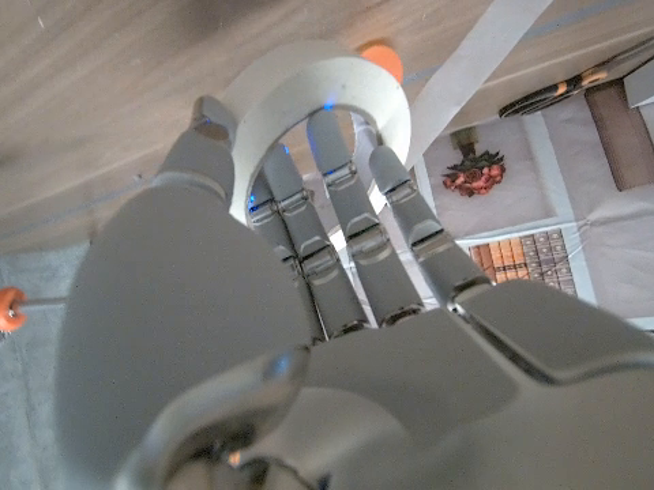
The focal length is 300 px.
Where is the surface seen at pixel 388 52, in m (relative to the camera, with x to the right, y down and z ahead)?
(0.048, -0.143, 0.257)

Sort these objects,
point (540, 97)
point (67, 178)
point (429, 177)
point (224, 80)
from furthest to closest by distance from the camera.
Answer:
point (429, 177), point (540, 97), point (67, 178), point (224, 80)

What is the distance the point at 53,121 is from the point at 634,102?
73.5cm

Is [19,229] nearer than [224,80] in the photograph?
No

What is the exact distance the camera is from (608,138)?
1.719 feet

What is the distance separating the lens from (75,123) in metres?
0.24

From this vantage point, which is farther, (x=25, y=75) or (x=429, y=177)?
(x=429, y=177)

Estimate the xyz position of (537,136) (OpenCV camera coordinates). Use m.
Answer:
(0.338, -0.162, 0.551)

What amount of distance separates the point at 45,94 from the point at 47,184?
0.21 m

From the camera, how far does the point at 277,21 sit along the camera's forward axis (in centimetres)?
20.1

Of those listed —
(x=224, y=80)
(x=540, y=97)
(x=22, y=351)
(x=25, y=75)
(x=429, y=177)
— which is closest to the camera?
(x=25, y=75)

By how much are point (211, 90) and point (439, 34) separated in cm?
19.6

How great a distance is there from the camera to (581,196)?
532 mm

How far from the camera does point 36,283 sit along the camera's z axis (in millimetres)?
749

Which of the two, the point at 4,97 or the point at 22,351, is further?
the point at 22,351

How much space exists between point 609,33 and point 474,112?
162 mm

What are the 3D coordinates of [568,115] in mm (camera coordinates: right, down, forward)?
(376, -188, 542)

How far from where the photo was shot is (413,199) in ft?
0.43

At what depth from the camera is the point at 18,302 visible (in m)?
0.22

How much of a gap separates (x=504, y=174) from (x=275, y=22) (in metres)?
0.49

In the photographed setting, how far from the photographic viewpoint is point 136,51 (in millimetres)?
188

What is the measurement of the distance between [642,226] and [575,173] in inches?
4.24

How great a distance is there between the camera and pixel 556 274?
535 millimetres
